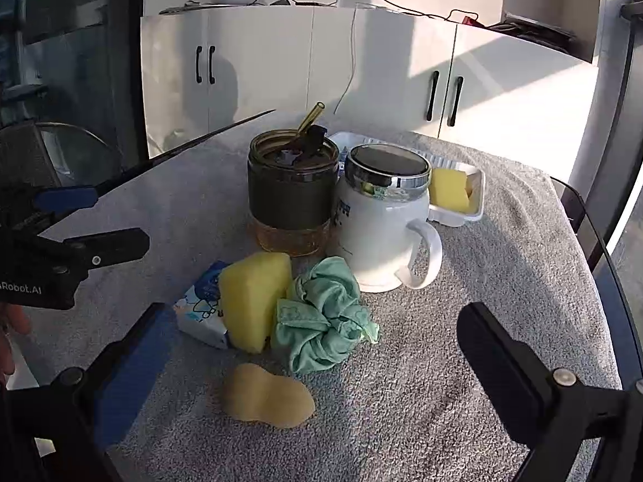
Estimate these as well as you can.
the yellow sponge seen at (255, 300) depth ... 23.0 centimeters
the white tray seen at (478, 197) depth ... 44.0 centimeters
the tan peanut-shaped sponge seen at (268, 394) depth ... 18.4 centimeters
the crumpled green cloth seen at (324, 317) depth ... 22.6 centimeters
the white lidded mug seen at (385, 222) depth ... 27.4 centimeters
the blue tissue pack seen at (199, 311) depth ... 24.1 centimeters
